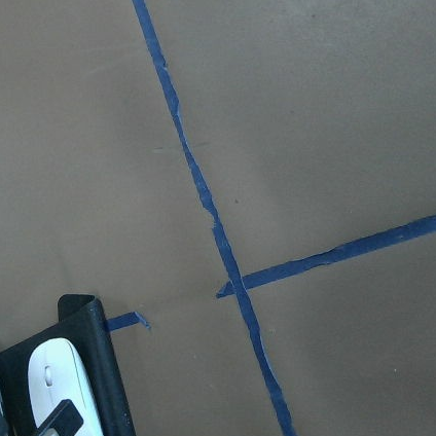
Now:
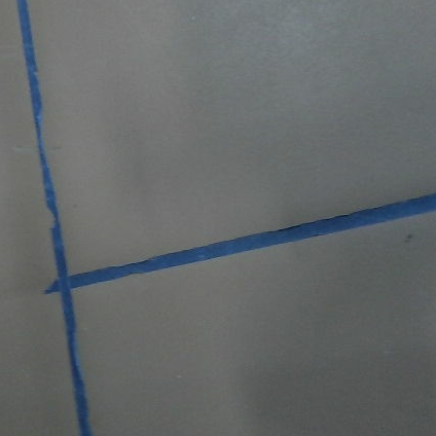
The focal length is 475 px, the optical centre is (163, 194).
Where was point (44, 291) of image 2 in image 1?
[216, 295]
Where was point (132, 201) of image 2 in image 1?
[303, 187]
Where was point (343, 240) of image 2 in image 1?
out of view
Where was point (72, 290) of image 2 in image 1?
[249, 291]
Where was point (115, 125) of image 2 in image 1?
[270, 109]
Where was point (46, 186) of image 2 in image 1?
[199, 185]
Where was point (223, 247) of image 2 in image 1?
[426, 223]
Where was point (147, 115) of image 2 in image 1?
[307, 92]
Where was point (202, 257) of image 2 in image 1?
[400, 238]
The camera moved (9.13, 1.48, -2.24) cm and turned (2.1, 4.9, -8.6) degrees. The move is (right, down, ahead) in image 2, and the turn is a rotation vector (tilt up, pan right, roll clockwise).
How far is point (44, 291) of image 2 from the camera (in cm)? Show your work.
Match in image 1: (216, 295)
Lens distortion: small
Corrected for the turn = (216, 295) rotated by (-2.1, -4.9, 8.6) degrees = (159, 317)
Parallax in x = 159 - 44 = 115 px
Pixels from centre = 159 - 163 = -4 px
Depth = (focal length * move right - pixels from centre * move ahead) / parallax = (475 * 9.13 - (-4) * (-2.24)) / 115 = (4336.75 - 8.96) / 115 = 4327.79 / 115 = 37.6 cm
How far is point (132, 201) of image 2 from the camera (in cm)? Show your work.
Match in image 1: (303, 187)
Lens distortion: small
Corrected for the turn = (303, 187) rotated by (-2.1, -4.9, 8.6) degrees = (258, 222)
Parallax in x = 258 - 132 = 126 px
Pixels from centre = 258 - 163 = 95 px
Depth = (focal length * move right - pixels from centre * move ahead) / parallax = (475 * 9.13 - 95 * (-2.24)) / 126 = (4336.75 - (-212.8)) / 126 = 4549.55 / 126 = 36.1 cm
